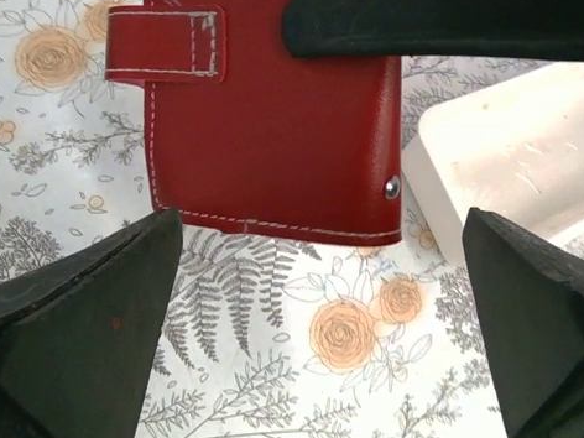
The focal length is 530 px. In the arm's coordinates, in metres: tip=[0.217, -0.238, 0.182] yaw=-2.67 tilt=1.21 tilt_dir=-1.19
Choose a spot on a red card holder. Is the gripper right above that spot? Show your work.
Red card holder: pixel (271, 125)
Going straight down, the gripper lands at: (326, 223)
Gap right in the picture ≈ -0.017 m
Gap up in the picture ≈ 0.023 m
Picture right, in the arm's axes = (cos(yaw), sin(yaw)) = (cos(-2.67), sin(-2.67)) = (-0.891, -0.454)
Picture up, in the arm's axes = (-sin(yaw), cos(yaw)) = (0.454, -0.891)
Move = gap right * picture right + gap up * picture up = -0.017 * (-0.891, -0.454) + 0.023 * (0.454, -0.891) = (0.026, -0.013) m
Target = tip + move = (0.217, -0.238) + (0.026, -0.013) = (0.243, -0.251) m
Distance to move = sqrt(0.026^2 + (-0.013)^2) = 0.029 m
Lined up (within 0.02 m)? 0.029 >= 0.02, so no
